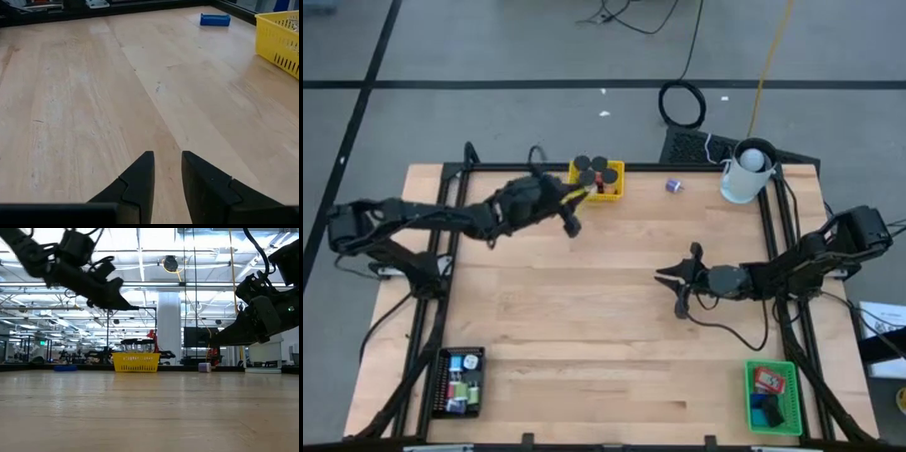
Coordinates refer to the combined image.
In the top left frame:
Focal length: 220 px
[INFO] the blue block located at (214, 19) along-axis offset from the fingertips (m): 0.41
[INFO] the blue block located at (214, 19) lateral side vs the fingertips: right
